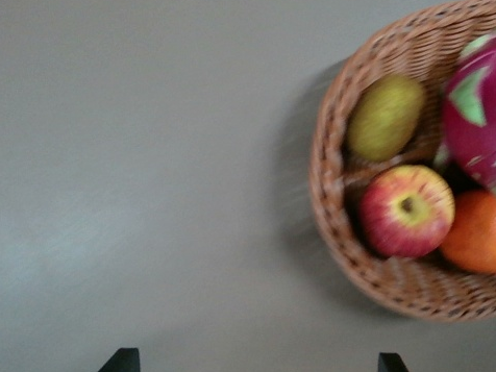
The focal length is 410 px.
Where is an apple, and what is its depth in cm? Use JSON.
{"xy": [407, 202], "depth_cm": 29.7}
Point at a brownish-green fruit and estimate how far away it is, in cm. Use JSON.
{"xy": [387, 113], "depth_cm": 29.1}
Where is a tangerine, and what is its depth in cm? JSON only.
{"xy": [488, 241], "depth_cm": 30.3}
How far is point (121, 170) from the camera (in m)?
0.342
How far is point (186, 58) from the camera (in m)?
0.340
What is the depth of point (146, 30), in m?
0.335
